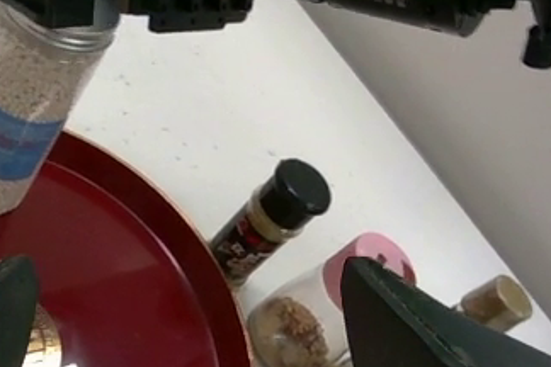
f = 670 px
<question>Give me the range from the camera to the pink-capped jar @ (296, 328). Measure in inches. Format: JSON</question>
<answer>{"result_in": 16.7}</answer>
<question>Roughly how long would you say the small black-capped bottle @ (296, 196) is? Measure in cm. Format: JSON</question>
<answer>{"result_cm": 9.1}</answer>
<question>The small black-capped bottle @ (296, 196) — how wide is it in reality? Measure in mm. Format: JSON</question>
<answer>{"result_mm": 34}</answer>
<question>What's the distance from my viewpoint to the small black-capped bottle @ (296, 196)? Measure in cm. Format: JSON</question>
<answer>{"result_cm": 39.6}</answer>
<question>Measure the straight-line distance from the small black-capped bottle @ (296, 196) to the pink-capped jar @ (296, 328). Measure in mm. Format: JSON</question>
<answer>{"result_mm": 89}</answer>
